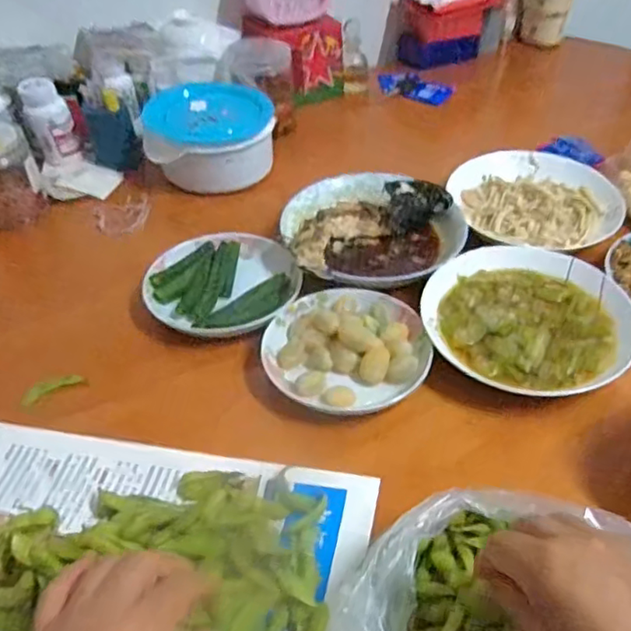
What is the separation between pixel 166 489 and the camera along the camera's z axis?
481 mm

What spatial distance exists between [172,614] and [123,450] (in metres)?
0.21

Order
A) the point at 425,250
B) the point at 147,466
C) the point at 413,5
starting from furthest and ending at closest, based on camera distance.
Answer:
the point at 413,5 → the point at 425,250 → the point at 147,466

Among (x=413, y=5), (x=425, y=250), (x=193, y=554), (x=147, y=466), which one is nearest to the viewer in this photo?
(x=193, y=554)

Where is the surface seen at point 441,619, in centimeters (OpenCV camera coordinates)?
(8.1, 19.7, 35.4)

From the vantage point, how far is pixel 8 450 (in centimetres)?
51.5

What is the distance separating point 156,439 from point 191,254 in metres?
0.21

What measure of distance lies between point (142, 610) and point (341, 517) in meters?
0.17

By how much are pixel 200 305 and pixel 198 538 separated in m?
0.26

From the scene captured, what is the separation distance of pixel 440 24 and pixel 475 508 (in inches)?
34.27

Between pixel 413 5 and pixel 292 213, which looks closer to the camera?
pixel 292 213

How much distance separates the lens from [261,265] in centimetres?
67.7

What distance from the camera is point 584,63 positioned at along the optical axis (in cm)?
120.9

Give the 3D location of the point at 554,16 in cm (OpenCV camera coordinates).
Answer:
(43.1, -51.5, 113.1)

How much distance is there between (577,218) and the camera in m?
0.72

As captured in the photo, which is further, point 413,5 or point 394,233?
point 413,5

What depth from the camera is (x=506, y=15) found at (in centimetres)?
117.5

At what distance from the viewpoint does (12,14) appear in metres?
1.01

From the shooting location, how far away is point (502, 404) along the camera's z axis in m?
0.52

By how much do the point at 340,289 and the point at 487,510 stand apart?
29.2cm

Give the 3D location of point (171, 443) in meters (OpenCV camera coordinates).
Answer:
(-0.129, 0.122, 0.556)

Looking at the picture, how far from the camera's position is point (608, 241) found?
663 millimetres

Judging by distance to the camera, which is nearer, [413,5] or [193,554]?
[193,554]
